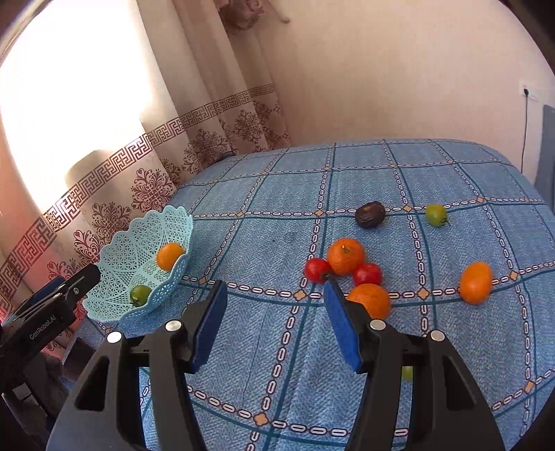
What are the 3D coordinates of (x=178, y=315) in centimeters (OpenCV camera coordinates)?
(-11.5, 10.3, 22.0)

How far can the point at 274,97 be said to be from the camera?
37.06 inches

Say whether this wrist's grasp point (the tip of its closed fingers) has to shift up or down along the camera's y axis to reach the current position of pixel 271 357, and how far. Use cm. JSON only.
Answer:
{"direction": "down", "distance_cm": 7.7}

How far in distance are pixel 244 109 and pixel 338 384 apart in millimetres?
826

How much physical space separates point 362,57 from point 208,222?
3.270 feet

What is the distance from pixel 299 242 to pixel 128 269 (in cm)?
28.9

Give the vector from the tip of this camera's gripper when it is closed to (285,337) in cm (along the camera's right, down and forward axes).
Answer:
(0.8, 6.2, 4.6)

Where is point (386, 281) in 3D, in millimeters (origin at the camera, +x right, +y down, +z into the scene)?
(109, 51, 187)

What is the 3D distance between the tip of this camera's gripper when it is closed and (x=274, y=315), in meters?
0.084

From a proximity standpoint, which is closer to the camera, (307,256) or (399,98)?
(307,256)

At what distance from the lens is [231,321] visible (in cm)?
20.2

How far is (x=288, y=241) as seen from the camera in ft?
0.886

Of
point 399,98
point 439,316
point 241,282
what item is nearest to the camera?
point 439,316

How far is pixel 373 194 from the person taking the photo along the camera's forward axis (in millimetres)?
287

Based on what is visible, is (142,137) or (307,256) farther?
(142,137)

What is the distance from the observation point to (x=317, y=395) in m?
0.128

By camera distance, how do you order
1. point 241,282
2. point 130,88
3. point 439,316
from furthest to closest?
point 130,88 → point 241,282 → point 439,316

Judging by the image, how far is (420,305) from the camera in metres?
0.154

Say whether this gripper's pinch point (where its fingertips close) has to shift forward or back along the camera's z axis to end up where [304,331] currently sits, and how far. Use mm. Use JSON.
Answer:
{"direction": "forward", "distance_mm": 47}

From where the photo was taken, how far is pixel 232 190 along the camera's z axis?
402 millimetres

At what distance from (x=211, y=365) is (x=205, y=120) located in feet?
2.136

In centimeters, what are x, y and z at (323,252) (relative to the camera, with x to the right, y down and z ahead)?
(5.5, 2.7, 24.2)

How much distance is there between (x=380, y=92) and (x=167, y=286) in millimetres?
1098

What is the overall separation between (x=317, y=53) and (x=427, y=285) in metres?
1.066

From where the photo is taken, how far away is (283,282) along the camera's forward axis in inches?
8.85

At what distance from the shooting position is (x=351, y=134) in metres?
0.975
